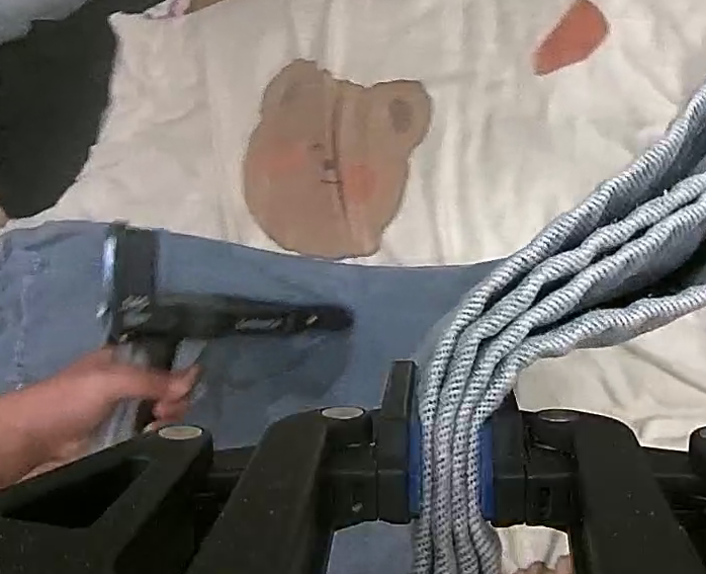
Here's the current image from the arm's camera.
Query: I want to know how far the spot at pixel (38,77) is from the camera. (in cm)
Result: 89.3 centimeters
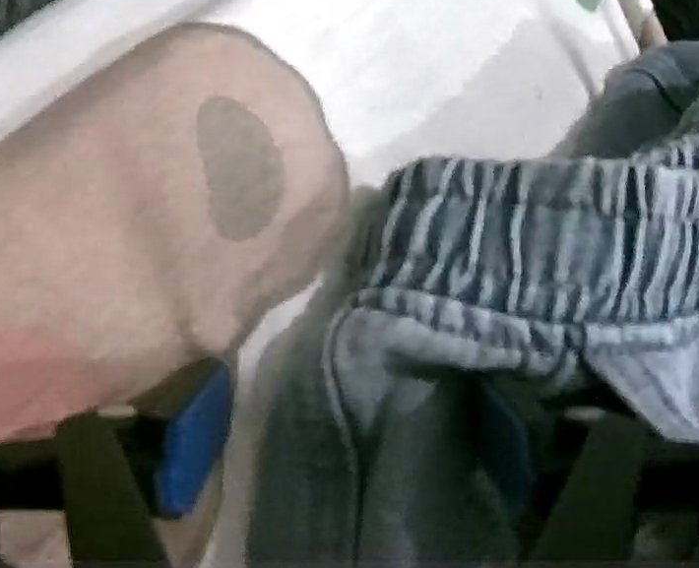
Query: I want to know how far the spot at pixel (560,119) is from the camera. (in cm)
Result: 24.9 centimeters
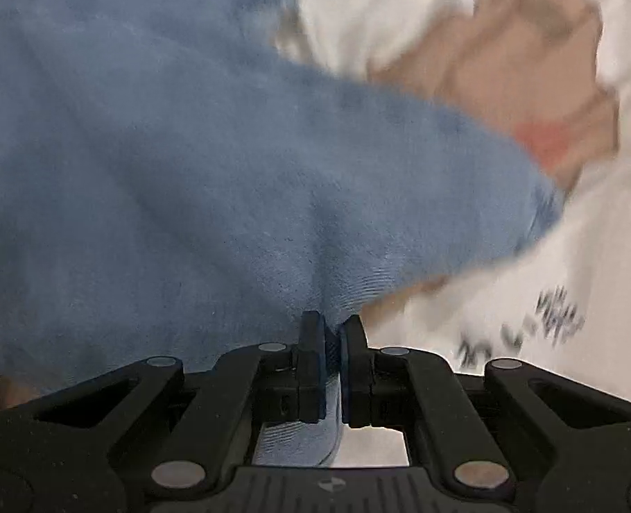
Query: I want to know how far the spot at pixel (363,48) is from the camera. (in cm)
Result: 25.9 centimeters
